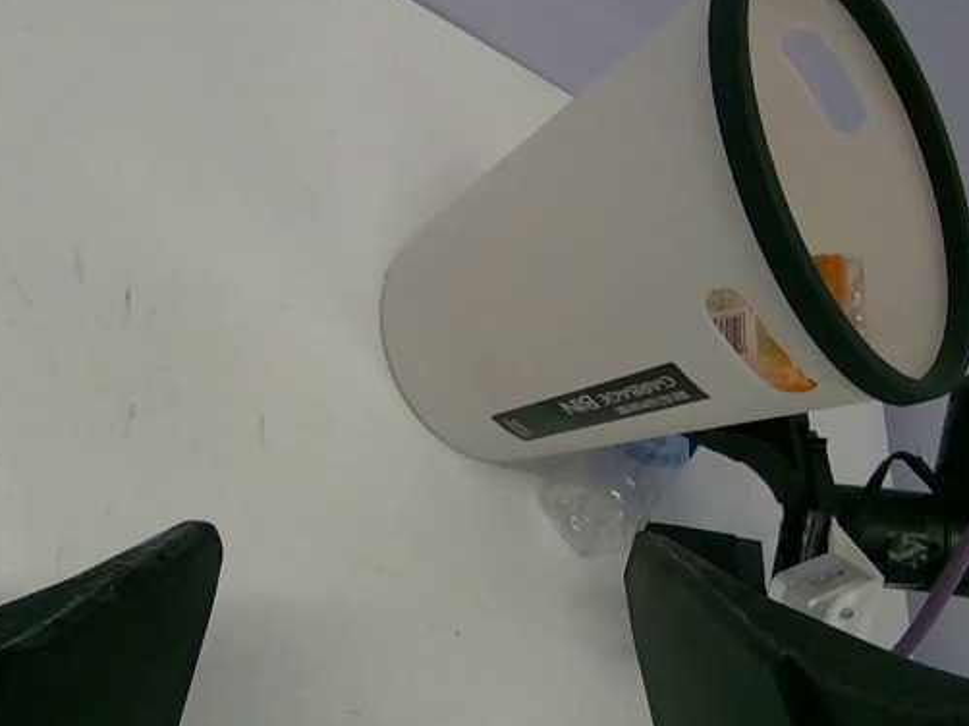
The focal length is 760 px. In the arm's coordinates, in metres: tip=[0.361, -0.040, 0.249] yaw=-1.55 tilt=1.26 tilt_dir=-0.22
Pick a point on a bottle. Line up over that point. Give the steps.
Bottle: pixel (601, 493)
Spot straight below the gripper: (111, 620)
Gap right in the picture ≈ 0.310 m
Gap up in the picture ≈ 0.107 m
Picture right, in the arm's axes = (cos(yaw), sin(yaw)) = (cos(-1.55), sin(-1.55)) = (0.021, -1.000)
Picture up, in the arm's axes = (-sin(yaw), cos(yaw)) = (1.000, 0.021)
Move = gap right * picture right + gap up * picture up = 0.310 * (0.021, -1.000) + 0.107 * (1.000, 0.021) = (0.114, -0.308) m
Goal = tip + move = (0.361, -0.040) + (0.114, -0.308) = (0.475, -0.348) m
Distance to move = sqrt(0.114^2 + (-0.308)^2) = 0.328 m
Lined up already (within 0.02 m)? 0.328 >= 0.02, so no
